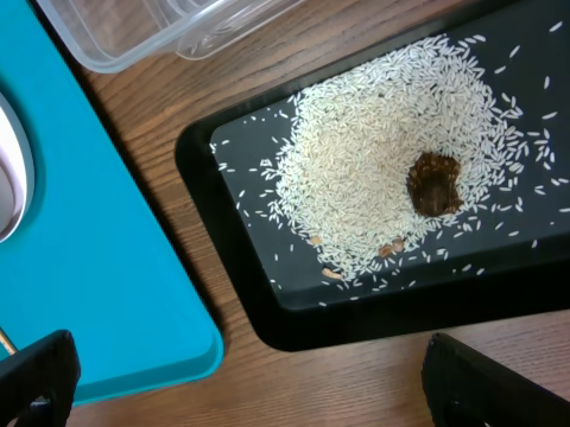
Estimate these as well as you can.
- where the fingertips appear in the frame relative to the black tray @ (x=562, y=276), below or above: below
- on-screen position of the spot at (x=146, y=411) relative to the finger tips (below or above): below
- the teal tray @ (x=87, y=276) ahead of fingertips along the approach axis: 247 mm
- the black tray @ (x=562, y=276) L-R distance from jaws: right: 208 mm
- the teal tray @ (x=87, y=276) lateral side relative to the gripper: left
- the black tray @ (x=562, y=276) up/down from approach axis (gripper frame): down: 74 mm
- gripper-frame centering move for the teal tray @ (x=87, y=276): left: 161 mm / down: 145 mm
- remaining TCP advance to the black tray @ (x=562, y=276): 143 mm
